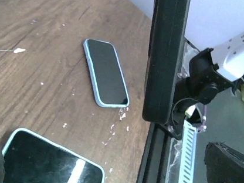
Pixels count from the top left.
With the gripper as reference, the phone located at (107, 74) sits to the right.
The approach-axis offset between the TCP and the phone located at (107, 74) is 34.8 cm.
